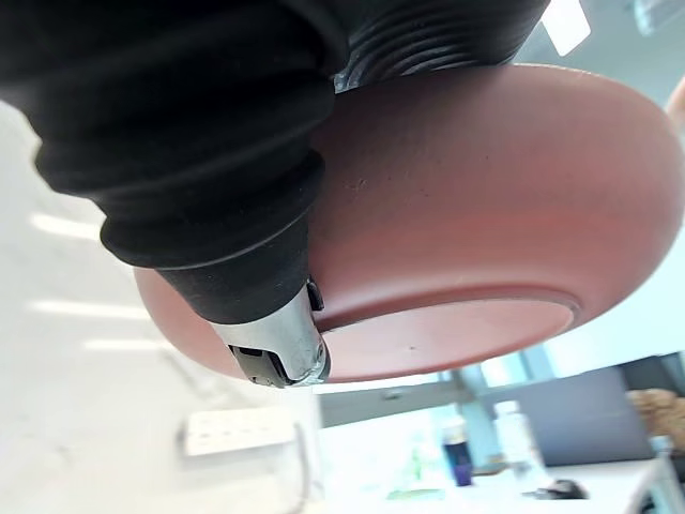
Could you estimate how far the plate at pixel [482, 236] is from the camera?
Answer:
approx. 93mm
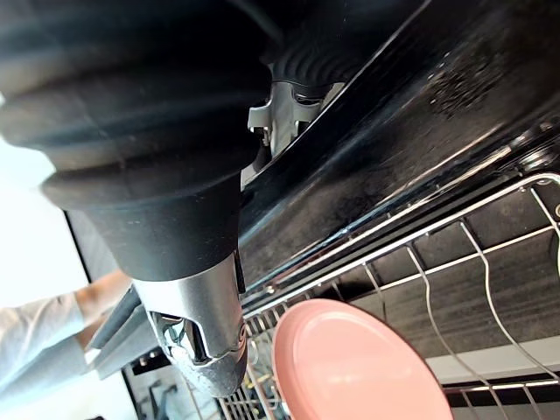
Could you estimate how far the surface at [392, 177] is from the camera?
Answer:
approx. 106mm
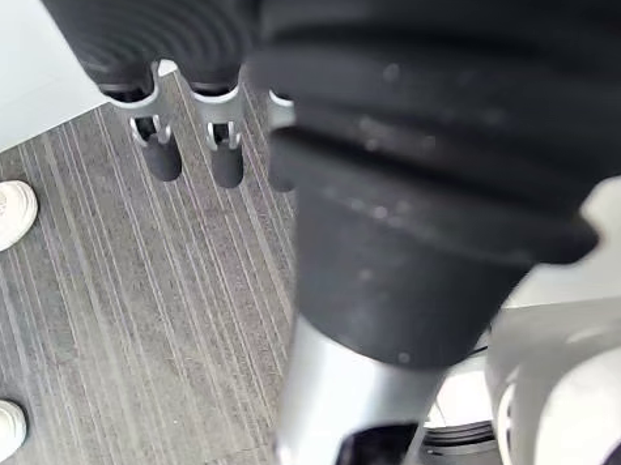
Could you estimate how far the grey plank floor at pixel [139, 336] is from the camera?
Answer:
approx. 649mm
